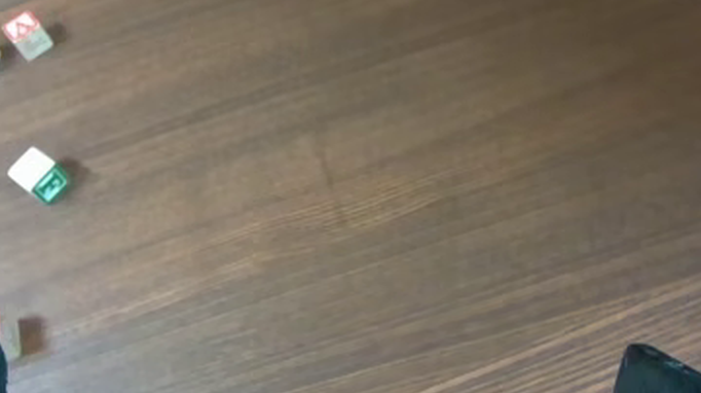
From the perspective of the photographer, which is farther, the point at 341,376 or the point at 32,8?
the point at 32,8

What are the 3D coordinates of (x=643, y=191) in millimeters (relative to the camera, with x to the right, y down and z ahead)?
(211, -4, 471)

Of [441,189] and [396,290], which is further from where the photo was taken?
[441,189]

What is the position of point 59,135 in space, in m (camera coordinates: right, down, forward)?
(-0.260, -0.054, 0.544)

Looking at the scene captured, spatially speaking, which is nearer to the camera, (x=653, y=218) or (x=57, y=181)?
(x=653, y=218)

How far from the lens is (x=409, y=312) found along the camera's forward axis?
0.445 m

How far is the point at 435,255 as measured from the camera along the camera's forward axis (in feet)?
1.516

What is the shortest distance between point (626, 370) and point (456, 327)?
34.7cm

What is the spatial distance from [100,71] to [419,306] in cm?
36.7

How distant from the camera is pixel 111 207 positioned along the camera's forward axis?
1.659ft

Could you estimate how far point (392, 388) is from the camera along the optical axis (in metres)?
0.423

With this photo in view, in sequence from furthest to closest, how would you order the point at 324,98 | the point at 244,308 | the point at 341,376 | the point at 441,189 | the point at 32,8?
1. the point at 32,8
2. the point at 324,98
3. the point at 441,189
4. the point at 244,308
5. the point at 341,376

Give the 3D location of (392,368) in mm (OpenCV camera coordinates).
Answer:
(27, 112, 429)

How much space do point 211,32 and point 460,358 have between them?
0.368 meters

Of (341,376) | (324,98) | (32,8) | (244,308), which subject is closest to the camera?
(341,376)

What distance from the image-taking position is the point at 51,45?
23.48 inches

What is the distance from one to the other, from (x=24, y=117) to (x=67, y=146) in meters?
0.062

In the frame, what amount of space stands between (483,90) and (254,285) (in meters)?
0.243

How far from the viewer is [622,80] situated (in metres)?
0.517

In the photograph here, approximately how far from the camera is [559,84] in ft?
1.708

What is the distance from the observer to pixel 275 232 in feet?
1.579

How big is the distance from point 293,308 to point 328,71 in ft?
0.700

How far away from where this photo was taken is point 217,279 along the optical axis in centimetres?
46.9
